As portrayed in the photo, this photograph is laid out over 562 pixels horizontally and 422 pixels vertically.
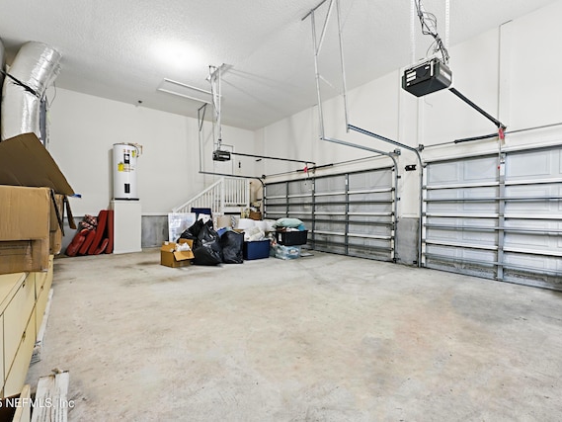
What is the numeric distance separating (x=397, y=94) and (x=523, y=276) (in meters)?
3.46

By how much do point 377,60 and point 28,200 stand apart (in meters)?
5.05

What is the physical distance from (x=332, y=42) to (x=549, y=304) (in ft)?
14.1

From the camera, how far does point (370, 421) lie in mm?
1158

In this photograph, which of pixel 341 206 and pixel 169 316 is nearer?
pixel 169 316

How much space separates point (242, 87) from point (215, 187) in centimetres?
275

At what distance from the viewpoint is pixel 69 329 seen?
2002 millimetres

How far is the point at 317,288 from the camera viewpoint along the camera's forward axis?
10.3 feet

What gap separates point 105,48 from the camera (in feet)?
13.8

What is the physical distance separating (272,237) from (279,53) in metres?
3.37

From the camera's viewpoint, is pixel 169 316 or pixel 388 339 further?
pixel 169 316

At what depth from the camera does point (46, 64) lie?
407cm

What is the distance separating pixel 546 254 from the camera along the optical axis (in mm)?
3221

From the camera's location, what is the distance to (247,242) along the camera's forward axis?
4.91 metres

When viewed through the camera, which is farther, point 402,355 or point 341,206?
point 341,206

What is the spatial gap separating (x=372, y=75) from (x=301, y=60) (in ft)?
4.83

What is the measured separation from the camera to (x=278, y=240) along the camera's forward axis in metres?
5.16

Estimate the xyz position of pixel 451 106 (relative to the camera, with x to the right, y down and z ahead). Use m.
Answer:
(2.67, -1.63, 4.12)

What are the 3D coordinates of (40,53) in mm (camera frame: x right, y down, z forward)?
(-3607, -2361, 4008)

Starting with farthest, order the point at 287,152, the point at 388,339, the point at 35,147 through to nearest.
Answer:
the point at 287,152 → the point at 388,339 → the point at 35,147

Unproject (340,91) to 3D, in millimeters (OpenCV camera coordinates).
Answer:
(1270, -2557, 5664)

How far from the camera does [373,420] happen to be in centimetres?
116

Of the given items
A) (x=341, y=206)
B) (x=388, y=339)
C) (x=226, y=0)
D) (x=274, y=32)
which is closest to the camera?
(x=388, y=339)
